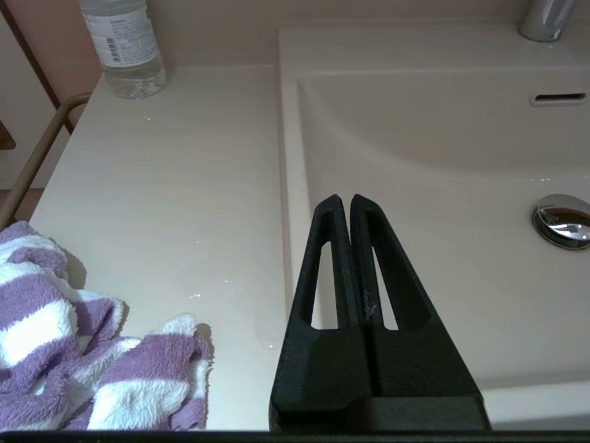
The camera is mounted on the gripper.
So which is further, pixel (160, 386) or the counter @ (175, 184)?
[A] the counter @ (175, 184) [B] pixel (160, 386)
A
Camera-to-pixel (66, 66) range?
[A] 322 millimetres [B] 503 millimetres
B
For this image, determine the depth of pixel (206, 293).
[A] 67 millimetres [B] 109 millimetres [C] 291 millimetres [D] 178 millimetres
C
